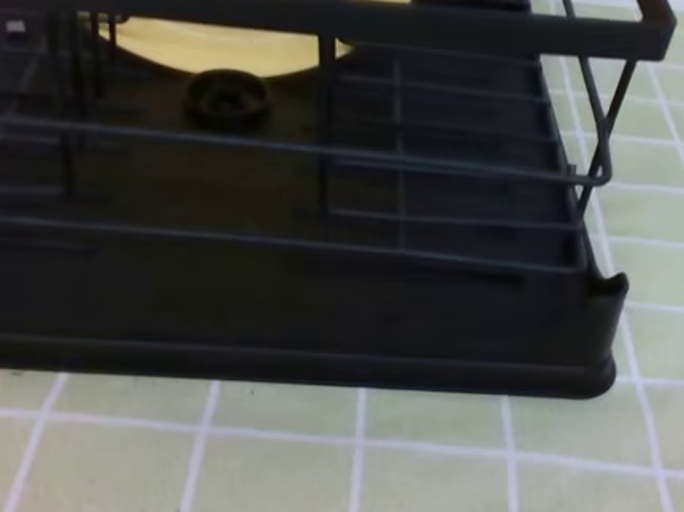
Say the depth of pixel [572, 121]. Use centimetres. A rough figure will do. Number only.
45

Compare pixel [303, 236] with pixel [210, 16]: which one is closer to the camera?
pixel [210, 16]

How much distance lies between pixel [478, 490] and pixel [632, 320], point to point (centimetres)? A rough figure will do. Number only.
10

